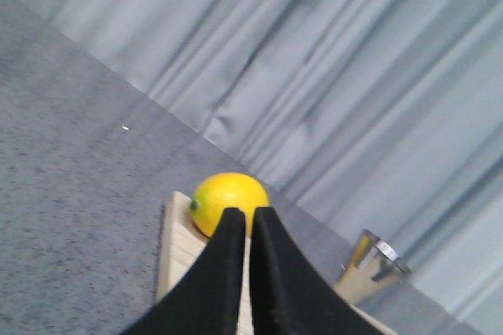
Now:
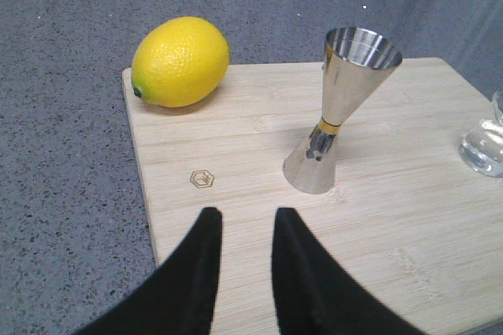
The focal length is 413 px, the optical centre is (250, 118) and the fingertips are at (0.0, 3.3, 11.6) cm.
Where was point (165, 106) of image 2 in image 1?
[197, 231]
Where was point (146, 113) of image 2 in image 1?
[184, 227]
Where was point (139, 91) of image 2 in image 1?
[197, 204]
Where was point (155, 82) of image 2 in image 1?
[213, 203]
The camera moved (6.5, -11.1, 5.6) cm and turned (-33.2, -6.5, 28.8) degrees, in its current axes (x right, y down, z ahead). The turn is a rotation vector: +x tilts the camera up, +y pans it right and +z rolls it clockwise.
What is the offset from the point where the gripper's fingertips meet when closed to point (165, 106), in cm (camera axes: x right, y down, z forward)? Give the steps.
Match in image 1: (197, 231)
Lens distortion: small
Without the rotation = (197, 231) rotated by (33.2, 6.5, -28.8) degrees = (244, -5)
Parallax in y = -5 − 106 = -111 px
Pixels from centre = -5 − 118 = -123 px
Depth = (focal length × move down − pixels from centre × move ahead) / parallax = (413 × (-11.1) − (-123) × 5.6) / (-111) = (-4584.3 − (-688.8)) / (-111) = -3895.5 / (-111) = 35.1 cm
Right of the camera = (x − centre x) × depth / focal length = (165 − 250) × 35.1 / 413 = -7.2 cm
Down from the camera = (y − centre y) × depth / focal length = (106 − 118) × 35.1 / 413 = -1.0 cm
From the fingertips = (right, down, depth) − fingertips = (-7.2, -1.0, 35.1) − (0.0, 3.3, 11.6) = (-7.2, -4.3, 23.5) cm
Between the fingers? no
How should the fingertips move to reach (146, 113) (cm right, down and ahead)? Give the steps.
Match in image 1: (184, 227)
Lens distortion: small
Without the rotation = (184, 227) rotated by (33.2, 6.5, -28.8) degrees = (230, -2)
Parallax in y = -2 − 113 = -115 px
Pixels from centre = -2 − 118 = -120 px
Depth = (focal length × move down − pixels from centre × move ahead) / parallax = (413 × (-11.1) − (-120) × 5.6) / (-115) = (-4584.3 − (-672)) / (-115) = -3912.3 / (-115) = 34.0 cm
Right of the camera = (x − centre x) × depth / focal length = (146 − 250) × 34.0 / 413 = -8.6 cm
Down from the camera = (y − centre y) × depth / focal length = (113 − 118) × 34.0 / 413 = -0.4 cm
From the fingertips = (right, down, depth) − fingertips = (-8.6, -0.4, 34.0) − (0.0, 3.3, 11.6) = (-8.6, -3.7, 22.4) cm
Between the fingers? no
